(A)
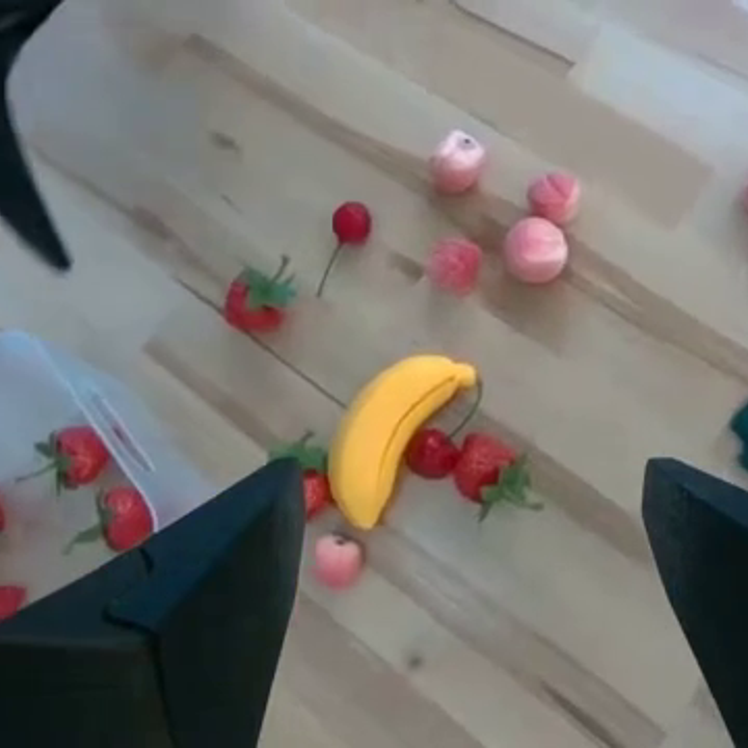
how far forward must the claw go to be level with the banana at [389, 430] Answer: 0.201 meters
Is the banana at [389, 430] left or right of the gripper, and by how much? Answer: 0.031 meters to the left
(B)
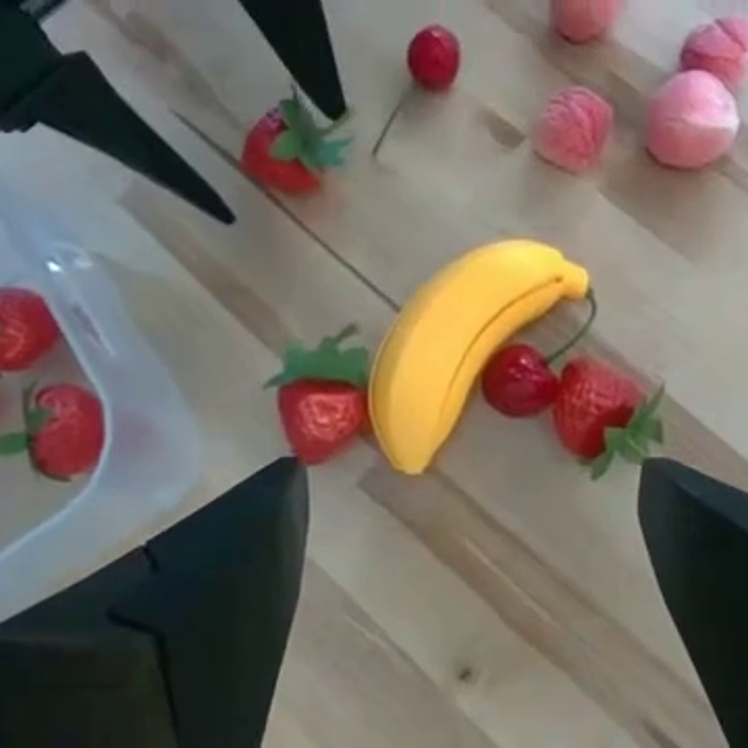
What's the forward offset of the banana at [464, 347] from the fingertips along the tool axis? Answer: 0.118 meters
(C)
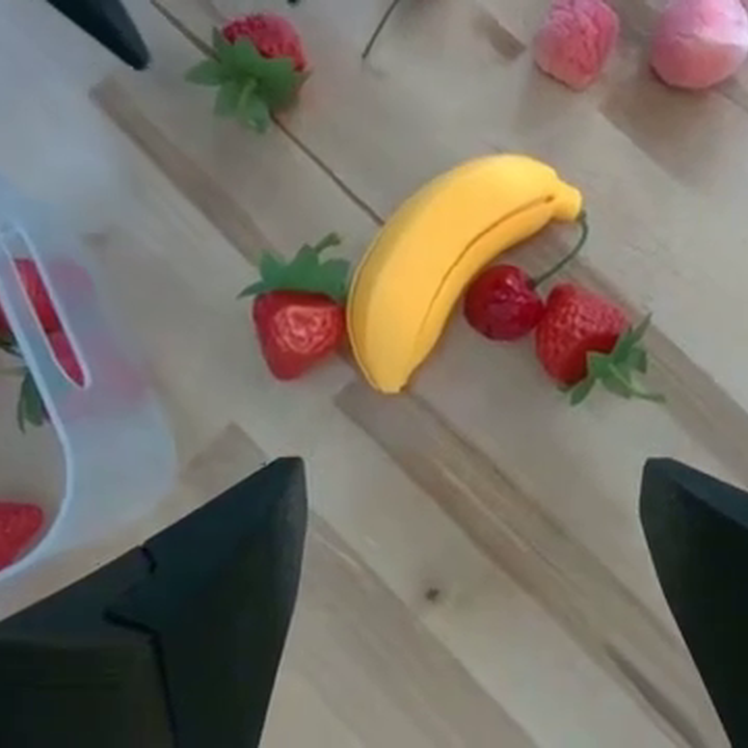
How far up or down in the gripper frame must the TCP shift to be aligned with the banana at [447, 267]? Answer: 0.011 meters up
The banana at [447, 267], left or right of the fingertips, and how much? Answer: 0.006 meters to the left
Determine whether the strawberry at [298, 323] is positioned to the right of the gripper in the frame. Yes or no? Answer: no
